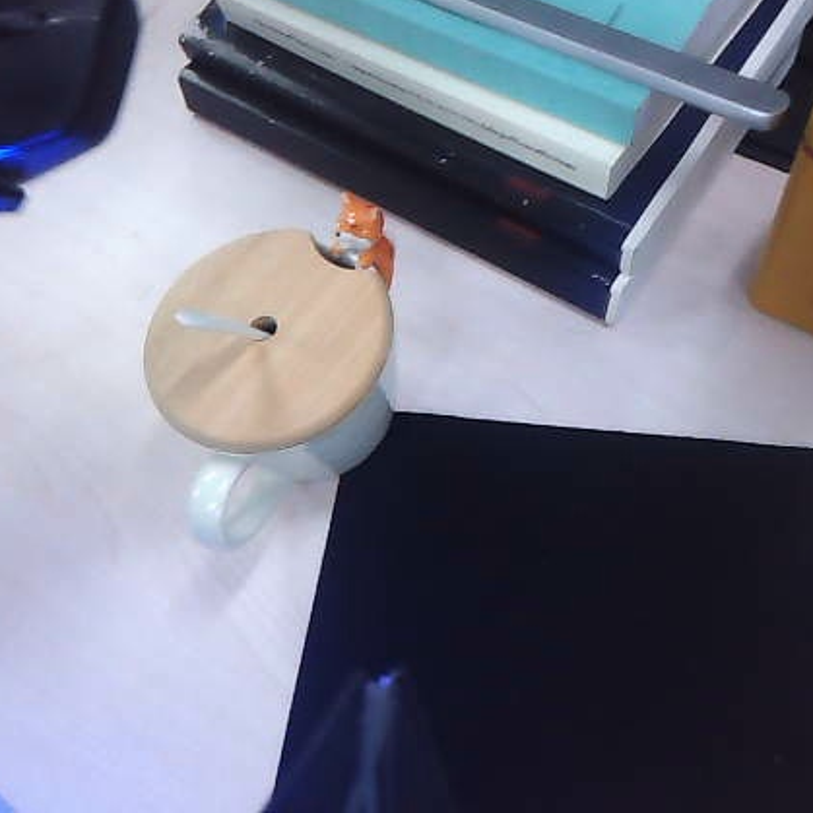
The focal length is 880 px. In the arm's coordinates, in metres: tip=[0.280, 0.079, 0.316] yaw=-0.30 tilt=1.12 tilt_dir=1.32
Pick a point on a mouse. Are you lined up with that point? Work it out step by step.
Mouse: at (18, 61)
Where the gripper would land if lowered vertically: below the picture
Offset right in the picture ≈ -0.107 m
Offset up in the picture ≈ 0.154 m
Picture right, in the arm's axes = (cos(yaw), sin(yaw)) = (cos(-0.30), sin(-0.30)) = (0.955, -0.296)
Picture up, in the arm's axes = (-sin(yaw), cos(yaw)) = (0.296, 0.955)
Move = offset right × picture right + offset up × picture up = -0.107 × (0.955, -0.296) + 0.154 × (0.296, 0.955) = (-0.057, 0.179) m
Goal = tip + move = (0.280, 0.079) + (-0.057, 0.179) = (0.223, 0.258) m
Length of the move = √((-0.057)² + 0.179²) = 0.188 m
Lined up (within 0.02 m)? 0.188 ≥ 0.02, so no
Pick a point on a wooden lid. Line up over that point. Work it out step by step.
Wooden lid: at (270, 338)
Where the gripper would land if lowered vertically: below the picture
Offset right in the picture ≈ -0.093 m
Offset up in the picture ≈ 0.178 m
Picture right, in the arm's axes = (cos(yaw), sin(yaw)) = (cos(-0.30), sin(-0.30)) = (0.955, -0.296)
Picture up, in the arm's axes = (-sin(yaw), cos(yaw)) = (0.296, 0.955)
Move = offset right × picture right + offset up × picture up = -0.093 × (0.955, -0.296) + 0.178 × (0.296, 0.955) = (-0.036, 0.198) m
Goal = tip + move = (0.280, 0.079) + (-0.036, 0.198) = (0.244, 0.277) m
Length of the move = √((-0.036)² + 0.198²) = 0.201 m
Lined up before moving (within 0.02 m)? 0.201 ≥ 0.02, so no
